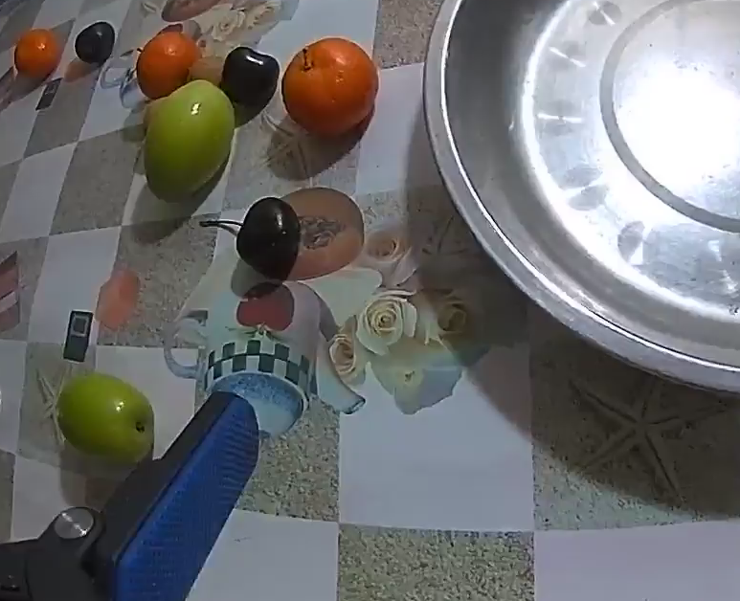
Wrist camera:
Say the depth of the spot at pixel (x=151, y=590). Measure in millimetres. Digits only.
76
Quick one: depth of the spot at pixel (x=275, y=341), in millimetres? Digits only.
220
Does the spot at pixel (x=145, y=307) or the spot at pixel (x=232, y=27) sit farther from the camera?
spot at pixel (x=232, y=27)
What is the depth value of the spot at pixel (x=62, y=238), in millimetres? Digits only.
297
